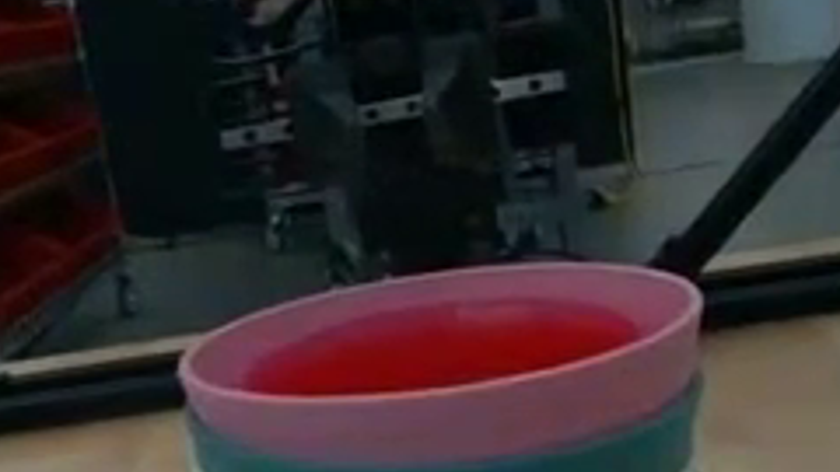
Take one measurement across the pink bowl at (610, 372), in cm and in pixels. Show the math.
Actual size ≈ 12.3 cm
Edges: (186, 397), (694, 340)
Size in the image = √((694 - 186)² + (397 - 340)²) = 511 px
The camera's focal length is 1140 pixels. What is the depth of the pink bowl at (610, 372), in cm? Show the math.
Distance from the camera = focal length · actual size / size in the image = 1140 · 12.3 / 511 = 27.4 cm
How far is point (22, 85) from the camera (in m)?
3.340
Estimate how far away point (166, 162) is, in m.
4.059
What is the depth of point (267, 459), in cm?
26.5
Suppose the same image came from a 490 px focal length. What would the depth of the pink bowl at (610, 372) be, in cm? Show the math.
Distance from the camera = focal length · actual size / size in the image = 490 · 12.3 / 511 = 11.8 cm
